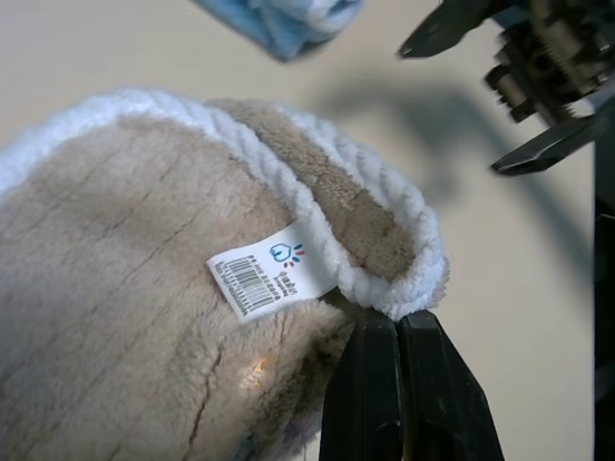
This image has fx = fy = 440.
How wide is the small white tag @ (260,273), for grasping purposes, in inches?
1.2 in.

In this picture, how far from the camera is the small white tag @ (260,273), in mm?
133 mm.

